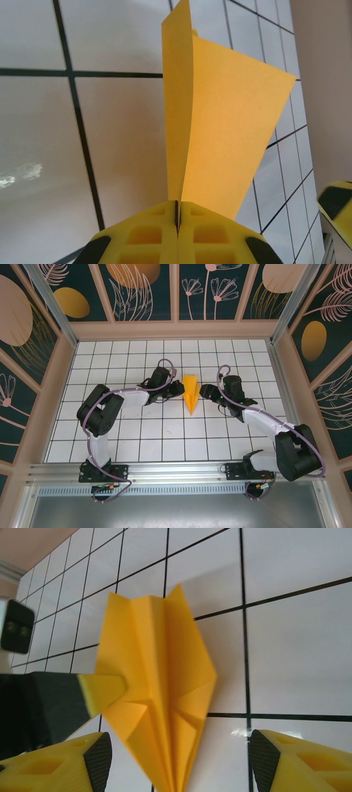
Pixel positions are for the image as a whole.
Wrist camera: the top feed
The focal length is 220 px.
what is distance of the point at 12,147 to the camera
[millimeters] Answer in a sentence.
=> From where the picture was taken, the point at 12,147 is about 103 mm away.
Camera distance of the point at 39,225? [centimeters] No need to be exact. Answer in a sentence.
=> The range from the camera to the point at 39,225 is 11 cm.
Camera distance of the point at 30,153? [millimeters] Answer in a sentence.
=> Seen from the camera, the point at 30,153 lies at a depth of 107 mm.
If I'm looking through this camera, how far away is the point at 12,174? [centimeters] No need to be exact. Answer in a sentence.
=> The depth of the point at 12,174 is 10 cm.
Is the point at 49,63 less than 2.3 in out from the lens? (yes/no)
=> no
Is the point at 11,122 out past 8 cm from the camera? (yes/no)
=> yes
